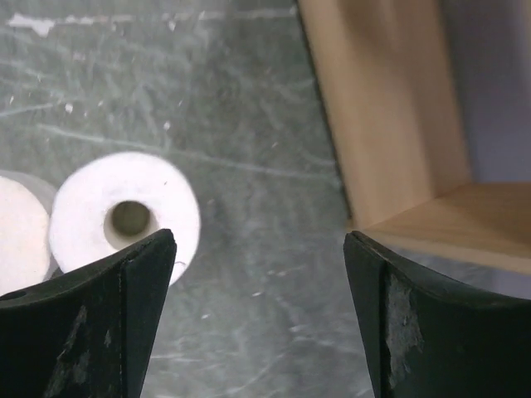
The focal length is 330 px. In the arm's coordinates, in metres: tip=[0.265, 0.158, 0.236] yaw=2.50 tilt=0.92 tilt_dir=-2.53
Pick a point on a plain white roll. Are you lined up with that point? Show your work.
Plain white roll: at (128, 195)
Going straight down, the gripper lands at: (190, 206)
Gap right in the image ≈ -0.061 m
Gap up in the image ≈ 0.015 m
Image right, in the arm's axes = (cos(yaw), sin(yaw)) = (cos(2.50), sin(2.50)) = (-0.801, 0.598)
Image up, in the arm's axes = (-sin(yaw), cos(yaw)) = (-0.598, -0.801)
Move = gap right × image right + gap up × image up = -0.061 × (-0.801, 0.598) + 0.015 × (-0.598, -0.801) = (0.040, -0.048) m
Target = tip + move = (0.265, 0.158) + (0.040, -0.048) = (0.305, 0.110) m
Length of the move = √(0.040² + (-0.048)²) = 0.062 m
Lined up (within 0.02 m)? 0.062 ≥ 0.02, so no
